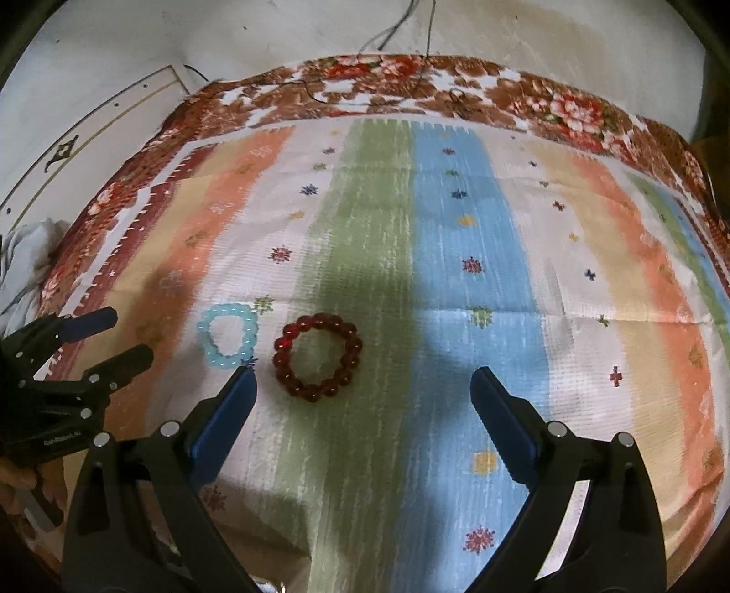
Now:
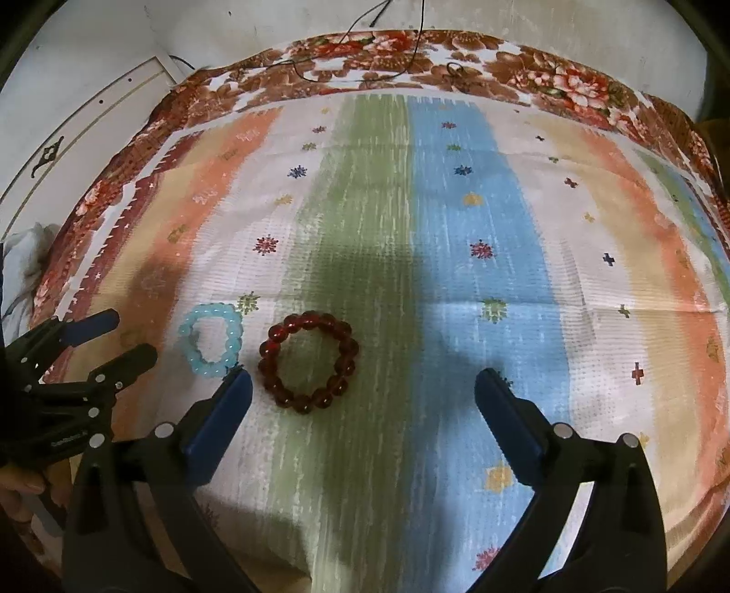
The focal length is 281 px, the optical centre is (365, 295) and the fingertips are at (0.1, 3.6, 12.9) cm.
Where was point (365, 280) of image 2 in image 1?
[369, 288]
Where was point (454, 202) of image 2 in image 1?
[450, 223]
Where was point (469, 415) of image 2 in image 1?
[459, 406]
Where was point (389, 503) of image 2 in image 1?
[387, 483]
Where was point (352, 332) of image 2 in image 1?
[357, 332]
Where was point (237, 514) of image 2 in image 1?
[244, 495]
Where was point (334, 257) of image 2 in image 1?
[342, 267]
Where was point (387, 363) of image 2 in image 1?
[387, 359]
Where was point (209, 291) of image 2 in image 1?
[226, 293]
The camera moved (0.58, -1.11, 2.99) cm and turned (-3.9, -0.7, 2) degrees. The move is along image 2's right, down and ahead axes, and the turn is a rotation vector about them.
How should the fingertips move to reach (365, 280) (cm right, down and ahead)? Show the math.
In image 1: (369, 288)
Lens distortion: small
With the camera's turn undone = (369, 288) rotated by (3.9, 0.7, -2) degrees = (372, 269)
Disparity in y = 269 - 280 = -11 px
Pixels from centre = 269 - 295 = -26 px
Depth = (focal length × move down - pixels from centre × move ahead) / disparity = (281 × (-1.11) - (-26) × 2.99) / (-11) = (-311.91 - (-77.74)) / (-11) = -234.17 / (-11) = 21.3 cm
Right of the camera = (x - centre x) × depth / focal length = (365 - 365) × 21.3 / 281 = 0.0 cm
Down from the camera = (y - centre y) × depth / focal length = (280 - 295) × 21.3 / 281 = -1.1 cm
From the fingertips = (right, down, depth) - fingertips = (0.0, -1.1, 21.3) - (0.1, 3.6, 12.9) = (-0.1, -4.7, 8.4) cm
If I closed now, would that point be between the fingertips? no
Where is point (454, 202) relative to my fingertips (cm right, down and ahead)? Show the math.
In image 1: (450, 223)
Lens distortion: small
With the camera's turn undone = (450, 223) rotated by (3.9, 0.7, -2) degrees = (453, 199)
Disparity in y = 199 - 202 = -3 px, too small to triangulate
Depth ≈ 25.0 cm
Right of the camera ≈ 8.6 cm
Down from the camera ≈ -8.9 cm
From the fingertips = (right, down, depth) - fingertips = (8.6, -8.9, 25.0) - (0.1, 3.6, 12.9) = (8.5, -12.5, 12.1) cm
If I closed now, would that point be between the fingertips? no
